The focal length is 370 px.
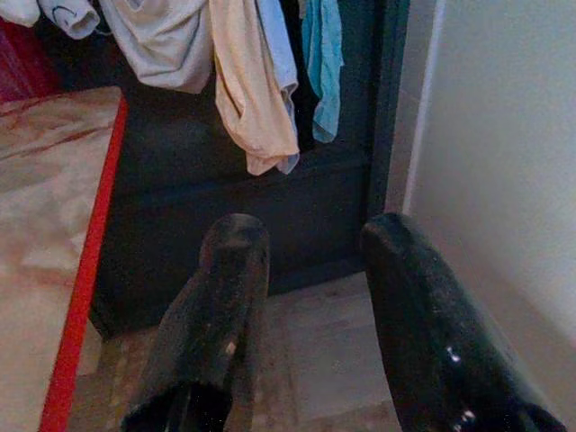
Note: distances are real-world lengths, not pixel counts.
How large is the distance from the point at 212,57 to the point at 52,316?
34.7 centimetres

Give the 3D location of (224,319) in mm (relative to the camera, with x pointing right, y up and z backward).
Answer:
(-11, -18, -61)

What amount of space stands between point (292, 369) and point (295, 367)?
0.01 meters

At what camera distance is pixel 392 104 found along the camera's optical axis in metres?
0.79

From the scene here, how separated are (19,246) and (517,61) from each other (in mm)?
618

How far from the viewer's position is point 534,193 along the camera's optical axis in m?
0.52

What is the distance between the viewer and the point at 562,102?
45.7 cm

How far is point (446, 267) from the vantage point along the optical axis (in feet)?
0.24

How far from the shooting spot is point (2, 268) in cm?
21.7

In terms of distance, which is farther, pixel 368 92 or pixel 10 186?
pixel 368 92

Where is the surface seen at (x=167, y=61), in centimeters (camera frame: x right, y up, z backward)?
(-14.7, 18.7, -44.2)

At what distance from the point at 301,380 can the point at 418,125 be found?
0.65 meters

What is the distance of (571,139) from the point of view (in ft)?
1.49

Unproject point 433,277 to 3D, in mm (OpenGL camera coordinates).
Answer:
(28, -12, -69)

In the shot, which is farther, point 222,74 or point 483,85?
point 483,85

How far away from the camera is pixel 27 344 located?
0.18 m

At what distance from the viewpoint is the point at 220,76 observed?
16.67 inches

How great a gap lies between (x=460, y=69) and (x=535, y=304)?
0.41 metres

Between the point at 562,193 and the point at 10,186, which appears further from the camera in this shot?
the point at 562,193

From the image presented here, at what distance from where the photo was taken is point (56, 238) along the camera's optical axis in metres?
0.24

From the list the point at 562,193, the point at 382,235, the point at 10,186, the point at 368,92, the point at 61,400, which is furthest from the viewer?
the point at 368,92

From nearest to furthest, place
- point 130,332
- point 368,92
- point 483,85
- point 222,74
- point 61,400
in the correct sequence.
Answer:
point 61,400
point 222,74
point 483,85
point 368,92
point 130,332

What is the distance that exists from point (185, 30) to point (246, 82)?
0.286 ft
